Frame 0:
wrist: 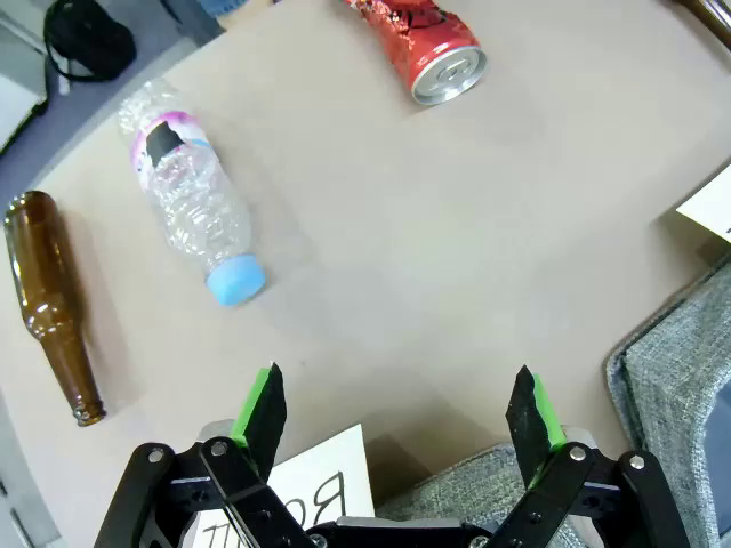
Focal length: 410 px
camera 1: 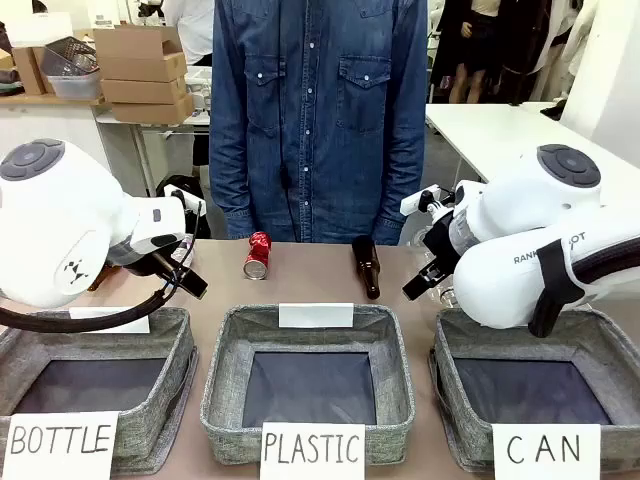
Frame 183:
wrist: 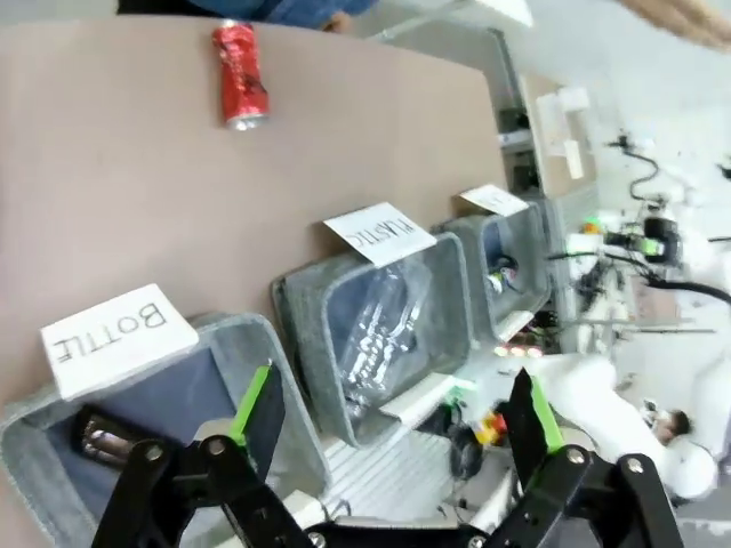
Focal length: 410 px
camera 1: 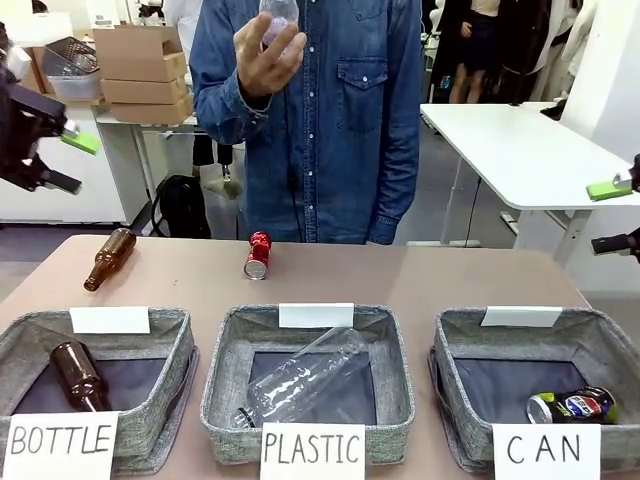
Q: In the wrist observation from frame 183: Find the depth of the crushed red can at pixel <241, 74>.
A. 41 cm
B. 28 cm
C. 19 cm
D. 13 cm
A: A
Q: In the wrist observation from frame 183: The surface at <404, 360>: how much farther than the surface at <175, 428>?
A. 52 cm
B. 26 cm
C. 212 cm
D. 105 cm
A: B
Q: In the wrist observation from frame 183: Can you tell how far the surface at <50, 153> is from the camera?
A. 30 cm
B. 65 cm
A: A
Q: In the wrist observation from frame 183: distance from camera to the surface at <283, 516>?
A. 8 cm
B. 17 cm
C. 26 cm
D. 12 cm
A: A
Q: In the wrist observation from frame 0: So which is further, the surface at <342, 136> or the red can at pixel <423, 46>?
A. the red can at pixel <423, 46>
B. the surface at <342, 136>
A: B
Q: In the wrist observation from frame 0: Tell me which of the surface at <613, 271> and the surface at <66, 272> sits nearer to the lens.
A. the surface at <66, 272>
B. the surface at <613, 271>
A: B
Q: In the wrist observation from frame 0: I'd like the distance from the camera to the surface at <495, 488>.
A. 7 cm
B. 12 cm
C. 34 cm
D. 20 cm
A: D
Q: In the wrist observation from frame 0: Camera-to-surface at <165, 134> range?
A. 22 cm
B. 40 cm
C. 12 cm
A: A
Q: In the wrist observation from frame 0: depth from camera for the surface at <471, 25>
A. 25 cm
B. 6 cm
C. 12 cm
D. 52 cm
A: A
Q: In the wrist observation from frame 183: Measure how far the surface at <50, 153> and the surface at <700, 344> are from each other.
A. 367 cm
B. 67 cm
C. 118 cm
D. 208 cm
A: A
